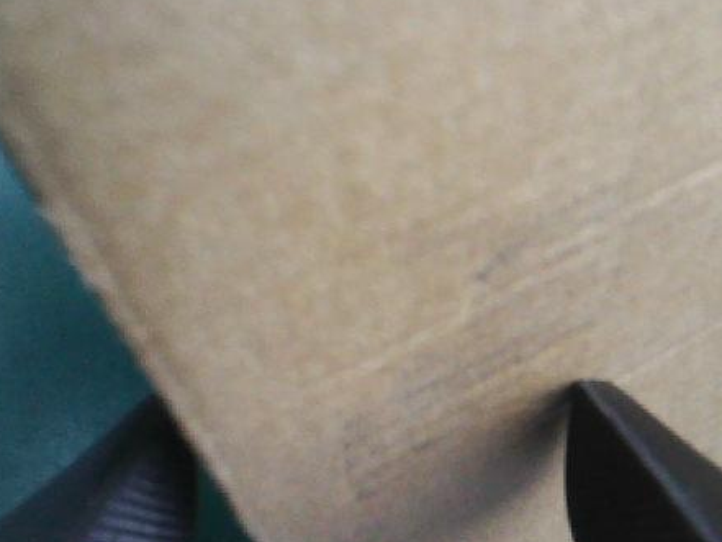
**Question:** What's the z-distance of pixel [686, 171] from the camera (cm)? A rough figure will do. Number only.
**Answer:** 10

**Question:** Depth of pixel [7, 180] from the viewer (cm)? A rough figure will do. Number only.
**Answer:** 30

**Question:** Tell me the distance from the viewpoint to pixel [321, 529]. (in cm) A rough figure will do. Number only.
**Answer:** 11

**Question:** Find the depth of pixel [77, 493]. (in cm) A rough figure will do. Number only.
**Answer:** 9

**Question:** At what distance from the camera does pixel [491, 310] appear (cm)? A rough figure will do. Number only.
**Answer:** 10

